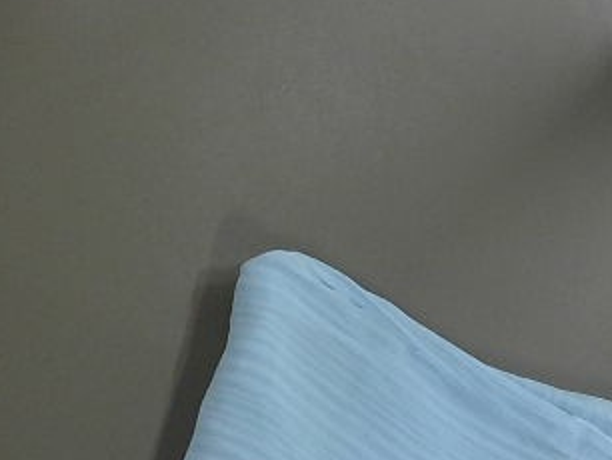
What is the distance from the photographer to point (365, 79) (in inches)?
15.90

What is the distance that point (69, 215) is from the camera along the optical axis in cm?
31.1

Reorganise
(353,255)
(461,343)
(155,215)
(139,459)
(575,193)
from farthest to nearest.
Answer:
(575,193) → (461,343) → (353,255) → (155,215) → (139,459)

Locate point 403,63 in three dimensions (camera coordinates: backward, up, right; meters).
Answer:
(-0.419, 0.074, 0.043)

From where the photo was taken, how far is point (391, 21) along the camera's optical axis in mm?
420

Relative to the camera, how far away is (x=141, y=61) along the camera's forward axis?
340mm

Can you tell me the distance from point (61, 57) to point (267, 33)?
0.302ft

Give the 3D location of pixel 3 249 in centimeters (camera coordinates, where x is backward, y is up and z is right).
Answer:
(-29.5, -0.6, -9.8)

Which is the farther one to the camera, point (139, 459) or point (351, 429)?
point (351, 429)

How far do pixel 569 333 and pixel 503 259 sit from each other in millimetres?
50

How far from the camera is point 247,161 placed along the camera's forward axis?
1.179 ft

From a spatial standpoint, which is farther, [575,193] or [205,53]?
[575,193]

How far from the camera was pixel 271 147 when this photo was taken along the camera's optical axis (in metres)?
0.367

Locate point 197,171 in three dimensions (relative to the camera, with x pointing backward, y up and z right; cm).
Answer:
(-34.5, 2.2, -4.1)

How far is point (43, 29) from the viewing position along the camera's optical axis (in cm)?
31.9

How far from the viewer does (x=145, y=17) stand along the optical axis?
0.345m

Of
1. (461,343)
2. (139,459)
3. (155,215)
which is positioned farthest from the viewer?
(461,343)

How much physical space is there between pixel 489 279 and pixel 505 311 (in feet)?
0.052

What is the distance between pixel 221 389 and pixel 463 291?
130 millimetres

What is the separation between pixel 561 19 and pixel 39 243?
308 mm

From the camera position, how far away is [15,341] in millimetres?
291

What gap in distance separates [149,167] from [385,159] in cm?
11.3

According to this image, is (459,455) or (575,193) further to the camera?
(575,193)
